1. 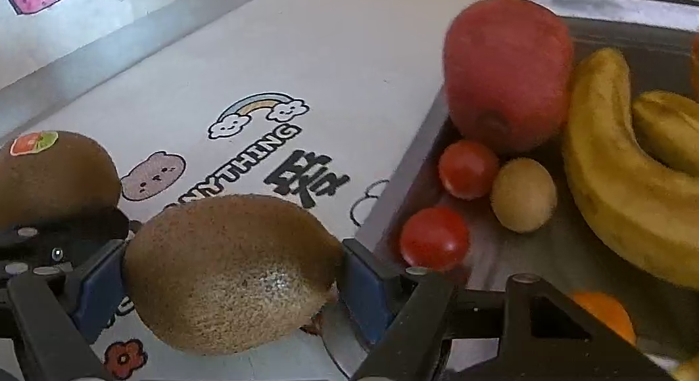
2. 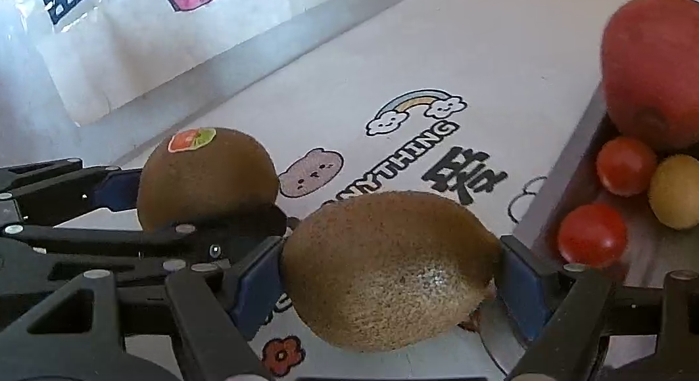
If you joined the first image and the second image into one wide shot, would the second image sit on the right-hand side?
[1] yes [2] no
[2] no
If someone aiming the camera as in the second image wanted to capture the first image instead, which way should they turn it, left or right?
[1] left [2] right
[2] right
